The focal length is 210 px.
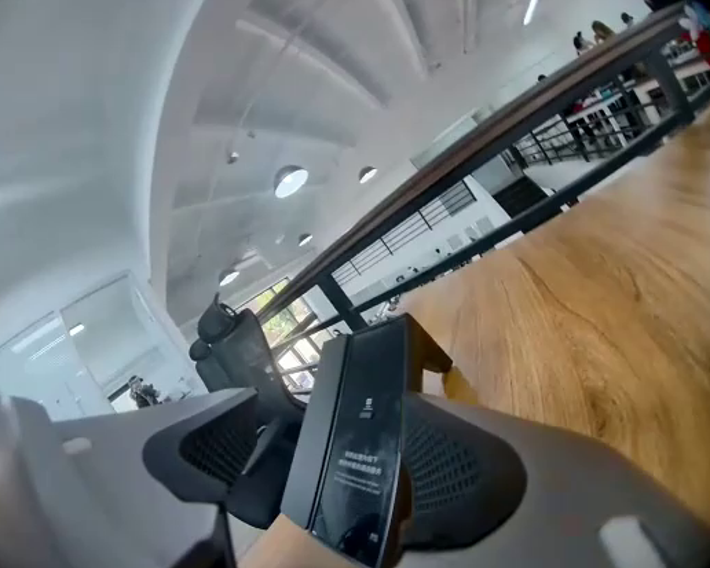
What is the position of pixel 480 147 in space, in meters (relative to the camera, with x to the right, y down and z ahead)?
(0.276, -0.290, 0.379)

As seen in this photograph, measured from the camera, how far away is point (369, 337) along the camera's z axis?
0.661ft

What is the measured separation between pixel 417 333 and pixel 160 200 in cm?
187.7

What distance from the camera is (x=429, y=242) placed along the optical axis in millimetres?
5162

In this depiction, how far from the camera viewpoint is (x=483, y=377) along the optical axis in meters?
0.18

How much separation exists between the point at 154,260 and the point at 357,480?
8.319ft

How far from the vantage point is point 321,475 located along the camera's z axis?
0.425 ft

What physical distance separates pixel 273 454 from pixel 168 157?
5.527ft

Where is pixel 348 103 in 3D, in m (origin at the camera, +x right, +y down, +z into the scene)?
(-0.012, -3.528, 3.385)

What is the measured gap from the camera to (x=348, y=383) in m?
0.18

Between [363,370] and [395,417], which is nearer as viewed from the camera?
[395,417]

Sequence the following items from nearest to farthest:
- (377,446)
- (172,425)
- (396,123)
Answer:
(172,425) < (377,446) < (396,123)

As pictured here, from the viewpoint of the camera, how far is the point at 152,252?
4.707ft

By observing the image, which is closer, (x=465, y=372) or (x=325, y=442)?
(x=325, y=442)

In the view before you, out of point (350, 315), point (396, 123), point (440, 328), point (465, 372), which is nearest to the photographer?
point (465, 372)

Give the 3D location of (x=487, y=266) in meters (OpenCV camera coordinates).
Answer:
(0.258, -0.036, 0.378)

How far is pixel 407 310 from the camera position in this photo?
1.513 ft

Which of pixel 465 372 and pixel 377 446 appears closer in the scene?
pixel 377 446

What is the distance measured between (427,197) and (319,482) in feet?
1.80

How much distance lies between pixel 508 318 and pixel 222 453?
295 mm

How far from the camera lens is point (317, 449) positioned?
15.0cm

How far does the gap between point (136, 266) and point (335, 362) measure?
2.84m

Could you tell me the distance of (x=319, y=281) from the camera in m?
0.75
